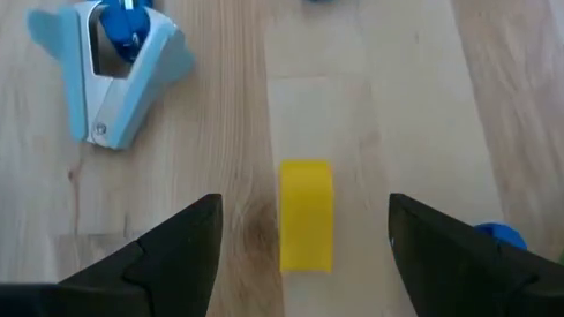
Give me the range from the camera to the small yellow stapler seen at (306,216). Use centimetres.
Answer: 12.3 centimetres
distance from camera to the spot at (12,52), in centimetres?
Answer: 15.6 centimetres
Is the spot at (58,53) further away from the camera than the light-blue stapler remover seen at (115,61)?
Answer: no
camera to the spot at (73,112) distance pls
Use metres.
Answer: 0.135 metres
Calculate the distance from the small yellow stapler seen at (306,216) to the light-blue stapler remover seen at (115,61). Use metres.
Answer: 0.104 metres
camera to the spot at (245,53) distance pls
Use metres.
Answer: 0.159 metres
